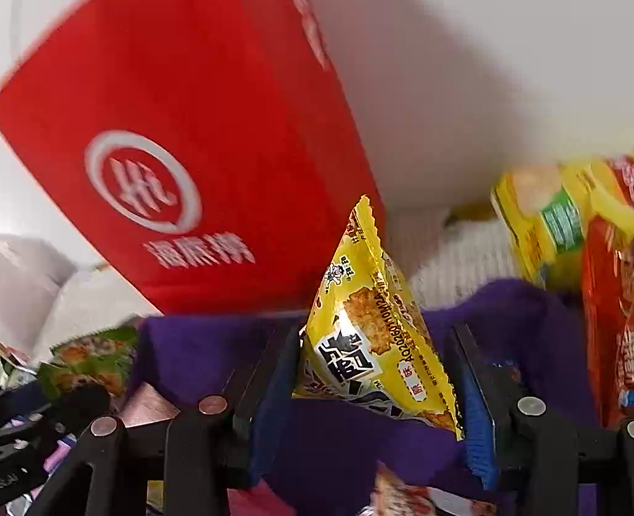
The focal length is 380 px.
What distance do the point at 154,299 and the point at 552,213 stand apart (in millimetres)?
340

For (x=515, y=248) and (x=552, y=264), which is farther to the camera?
(x=515, y=248)

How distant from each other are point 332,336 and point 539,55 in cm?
26.8

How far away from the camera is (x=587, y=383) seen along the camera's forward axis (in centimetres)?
15.2

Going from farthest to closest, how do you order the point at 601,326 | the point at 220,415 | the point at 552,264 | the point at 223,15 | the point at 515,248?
the point at 515,248, the point at 552,264, the point at 601,326, the point at 223,15, the point at 220,415

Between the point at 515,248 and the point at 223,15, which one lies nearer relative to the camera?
the point at 223,15

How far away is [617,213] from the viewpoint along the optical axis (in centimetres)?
19.0

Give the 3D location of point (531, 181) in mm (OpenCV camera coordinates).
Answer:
(152, -54, 235)

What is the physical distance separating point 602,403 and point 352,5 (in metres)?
0.300

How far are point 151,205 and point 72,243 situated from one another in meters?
0.376

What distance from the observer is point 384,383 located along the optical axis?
0.095 m

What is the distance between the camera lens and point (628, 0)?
6.35 inches

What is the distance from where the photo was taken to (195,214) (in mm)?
230

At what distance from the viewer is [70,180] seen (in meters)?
0.226

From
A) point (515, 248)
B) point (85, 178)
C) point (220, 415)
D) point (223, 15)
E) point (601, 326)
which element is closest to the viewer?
point (220, 415)

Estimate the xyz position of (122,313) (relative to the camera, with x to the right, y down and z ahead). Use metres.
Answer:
(-0.232, 0.068, 0.404)

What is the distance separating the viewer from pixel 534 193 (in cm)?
22.8

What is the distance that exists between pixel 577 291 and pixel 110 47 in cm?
30.8

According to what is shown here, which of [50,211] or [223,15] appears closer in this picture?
[223,15]

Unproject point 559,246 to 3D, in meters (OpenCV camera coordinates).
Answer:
(0.150, -0.005, 0.200)

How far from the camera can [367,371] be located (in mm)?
96

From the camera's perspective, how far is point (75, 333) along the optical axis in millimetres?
413

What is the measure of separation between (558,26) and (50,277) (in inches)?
29.71
